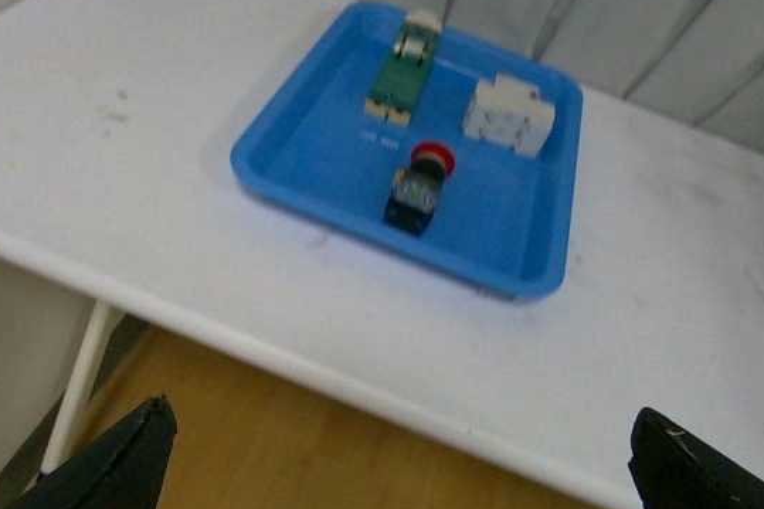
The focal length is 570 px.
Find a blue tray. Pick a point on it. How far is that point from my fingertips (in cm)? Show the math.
Where the fingertips would meet: pixel (392, 402), depth ≈ 10.2 cm
Blue tray: pixel (322, 158), depth ≈ 48.0 cm
Ahead = object depth - fingertip depth = 48.0 - 10.2 = 37.8 cm
Right of the fingertips ≈ -2.6 cm
Down from the fingertips ≈ -12.7 cm
Total distance = √(ahead² + right² + down²) = √(37.8² + (-2.6)² + (-12.7)²) = 40.0 cm
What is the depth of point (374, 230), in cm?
40.1
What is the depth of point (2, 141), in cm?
41.9
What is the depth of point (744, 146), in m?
0.632
